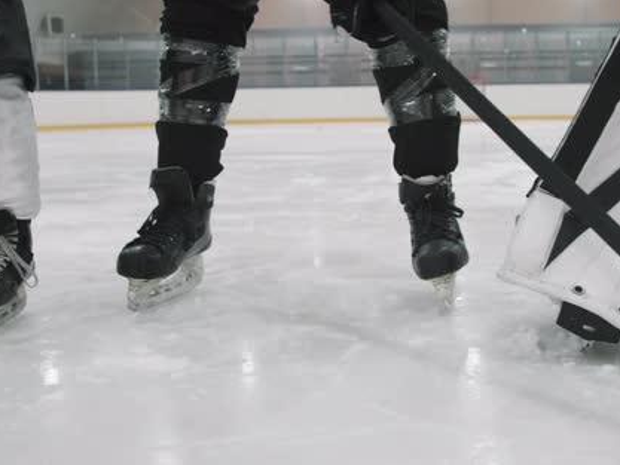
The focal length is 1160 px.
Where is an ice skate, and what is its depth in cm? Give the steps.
Pixel: (168, 242)
Endpoints: (141, 309), (188, 176)
Size in the image = √((188 − 141)² + (309 − 176)²) = 141 px
Real size ≈ 25.9 cm
Depth = focal length × real size ÷ size in the image = 1160 × 25.9 ÷ 141 = 213.1 cm
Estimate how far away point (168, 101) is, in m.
2.17
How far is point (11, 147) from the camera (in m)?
2.01
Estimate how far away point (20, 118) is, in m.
2.03
